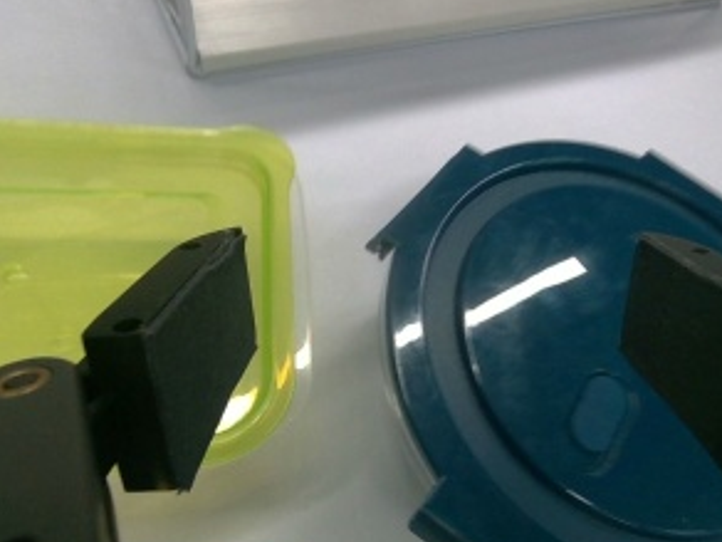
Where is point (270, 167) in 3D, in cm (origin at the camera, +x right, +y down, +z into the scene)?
(-3.0, -3.5, 18.4)

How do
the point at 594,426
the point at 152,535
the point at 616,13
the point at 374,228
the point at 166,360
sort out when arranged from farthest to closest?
the point at 616,13 > the point at 374,228 > the point at 152,535 > the point at 594,426 > the point at 166,360

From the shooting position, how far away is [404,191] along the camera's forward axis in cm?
25.2

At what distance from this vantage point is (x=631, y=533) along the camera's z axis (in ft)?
0.406

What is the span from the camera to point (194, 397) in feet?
0.275

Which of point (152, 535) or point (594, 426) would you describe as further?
point (152, 535)

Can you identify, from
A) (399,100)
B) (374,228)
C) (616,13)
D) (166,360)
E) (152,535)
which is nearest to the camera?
(166,360)

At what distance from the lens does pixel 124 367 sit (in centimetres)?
7.3

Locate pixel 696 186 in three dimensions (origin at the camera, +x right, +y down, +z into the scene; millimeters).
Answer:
(126, -32, 192)

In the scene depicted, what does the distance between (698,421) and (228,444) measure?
107mm

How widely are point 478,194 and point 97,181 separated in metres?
0.128

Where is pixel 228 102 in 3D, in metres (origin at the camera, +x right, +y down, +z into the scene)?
(-0.063, -0.081, 0.264)

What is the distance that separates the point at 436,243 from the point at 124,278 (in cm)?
12.3

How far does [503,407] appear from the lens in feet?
0.442

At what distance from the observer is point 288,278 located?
6.61 inches

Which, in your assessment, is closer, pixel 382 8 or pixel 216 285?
pixel 216 285

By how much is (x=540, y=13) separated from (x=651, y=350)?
0.962 ft

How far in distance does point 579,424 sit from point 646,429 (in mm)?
20

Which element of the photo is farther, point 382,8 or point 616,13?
point 616,13

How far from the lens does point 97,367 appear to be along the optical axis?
7.4 centimetres

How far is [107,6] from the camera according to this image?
28.6 cm

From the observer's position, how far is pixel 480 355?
142 millimetres

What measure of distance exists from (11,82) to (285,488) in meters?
0.215
